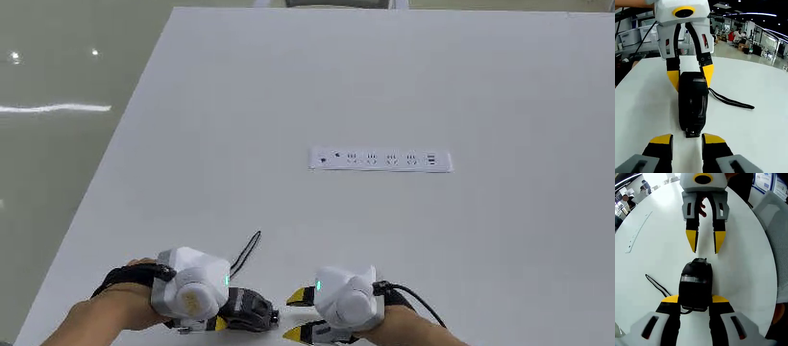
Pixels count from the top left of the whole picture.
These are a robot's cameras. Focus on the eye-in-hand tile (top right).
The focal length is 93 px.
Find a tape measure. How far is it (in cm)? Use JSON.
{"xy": [693, 102], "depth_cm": 12.7}
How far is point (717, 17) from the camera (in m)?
4.118
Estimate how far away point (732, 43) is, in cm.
409.4
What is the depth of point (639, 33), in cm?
101.5
